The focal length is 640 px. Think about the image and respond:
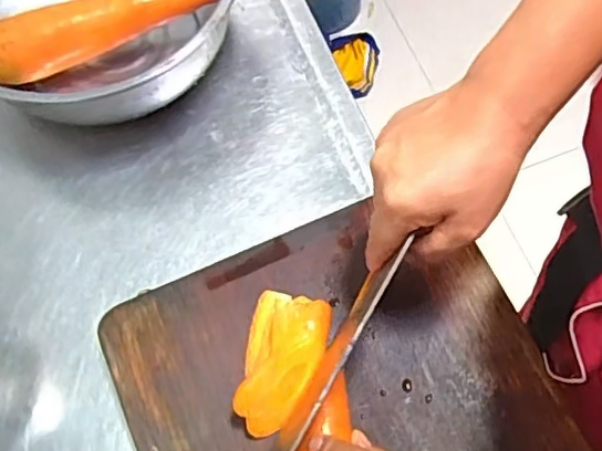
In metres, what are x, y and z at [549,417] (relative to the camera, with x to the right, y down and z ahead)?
(0.172, 0.132, 0.413)

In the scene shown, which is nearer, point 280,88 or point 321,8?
point 280,88

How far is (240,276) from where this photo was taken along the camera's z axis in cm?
47.9

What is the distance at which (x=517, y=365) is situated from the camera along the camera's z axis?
42.7 centimetres

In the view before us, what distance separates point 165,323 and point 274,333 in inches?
3.49

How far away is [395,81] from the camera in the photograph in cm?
170.2

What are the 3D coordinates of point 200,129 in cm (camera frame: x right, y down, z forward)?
(-8.4, -7.9, 58.6)

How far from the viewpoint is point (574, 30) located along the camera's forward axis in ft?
1.04

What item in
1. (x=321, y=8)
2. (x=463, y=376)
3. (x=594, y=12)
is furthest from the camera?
(x=321, y=8)

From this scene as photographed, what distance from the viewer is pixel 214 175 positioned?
1.839ft

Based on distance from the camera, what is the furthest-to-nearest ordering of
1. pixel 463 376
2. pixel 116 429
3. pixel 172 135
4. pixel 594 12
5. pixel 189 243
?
pixel 172 135 > pixel 189 243 > pixel 116 429 > pixel 463 376 > pixel 594 12

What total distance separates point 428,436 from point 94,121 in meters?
0.37

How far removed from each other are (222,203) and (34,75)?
0.20 metres

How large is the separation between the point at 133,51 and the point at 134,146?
4.44 inches

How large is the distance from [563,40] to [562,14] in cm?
1.2

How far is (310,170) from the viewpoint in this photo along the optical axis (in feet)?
1.82

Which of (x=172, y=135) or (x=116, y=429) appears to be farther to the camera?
(x=172, y=135)

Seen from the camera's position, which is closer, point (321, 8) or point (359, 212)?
point (359, 212)

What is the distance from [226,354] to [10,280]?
0.20 metres

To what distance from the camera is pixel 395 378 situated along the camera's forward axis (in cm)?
43.2

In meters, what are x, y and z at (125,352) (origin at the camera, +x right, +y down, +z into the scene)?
(-0.124, 0.092, 0.463)

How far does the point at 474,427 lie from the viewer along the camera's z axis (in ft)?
1.34

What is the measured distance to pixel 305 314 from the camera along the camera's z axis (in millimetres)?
438
